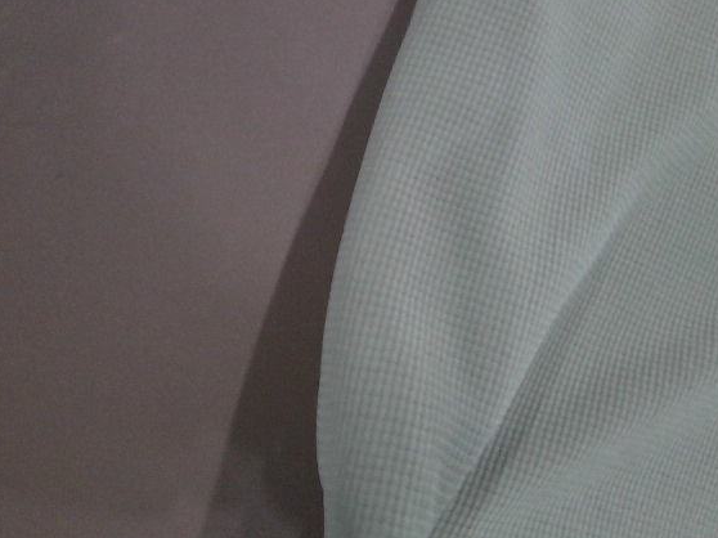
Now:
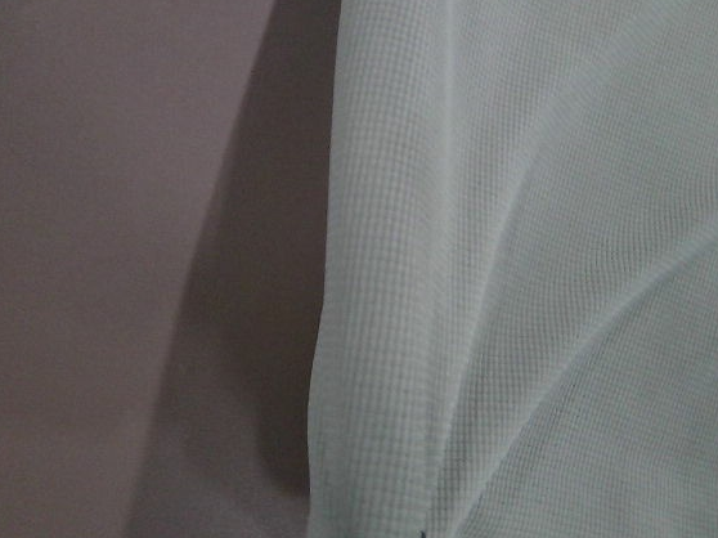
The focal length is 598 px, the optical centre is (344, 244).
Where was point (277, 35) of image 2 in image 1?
[388, 60]
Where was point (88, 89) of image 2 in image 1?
[179, 123]
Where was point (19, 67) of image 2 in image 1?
[105, 99]
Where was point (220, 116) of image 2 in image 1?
[325, 153]
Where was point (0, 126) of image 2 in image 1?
[82, 166]
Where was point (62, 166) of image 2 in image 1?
[149, 211]
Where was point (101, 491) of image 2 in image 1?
out of view
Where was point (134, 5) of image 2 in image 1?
[231, 28]
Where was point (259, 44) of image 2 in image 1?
[368, 70]
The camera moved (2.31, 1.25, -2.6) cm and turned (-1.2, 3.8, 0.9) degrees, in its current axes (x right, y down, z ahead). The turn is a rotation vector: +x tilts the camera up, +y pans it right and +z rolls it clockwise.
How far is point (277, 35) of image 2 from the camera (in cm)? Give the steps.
In image 1: (388, 60)
Lens distortion: small
Without the rotation = (388, 60) rotated by (1.2, -3.8, -0.9) degrees = (345, 46)
Parallax in x = 345 − 277 = 68 px
Pixels from centre = 345 − 344 = 1 px
Depth = (focal length × move right − pixels from centre × move ahead) ÷ parallax = (598 × 2.31 − 1 × (-2.6)) ÷ 68 = (1381.38 − (-2.6)) ÷ 68 = 1383.98 ÷ 68 = 20.4 cm
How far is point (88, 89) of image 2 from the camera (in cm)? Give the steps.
In image 1: (179, 123)
Lens distortion: small
Without the rotation = (179, 123) rotated by (1.2, -3.8, -0.9) degrees = (133, 110)
Parallax in x = 133 − 88 = 45 px
Pixels from centre = 133 − 344 = -211 px
Depth = (focal length × move right − pixels from centre × move ahead) ÷ parallax = (598 × 2.31 − (-211) × (-2.6)) ÷ 45 = (1381.38 − 548.6) ÷ 45 = 832.78 ÷ 45 = 18.5 cm
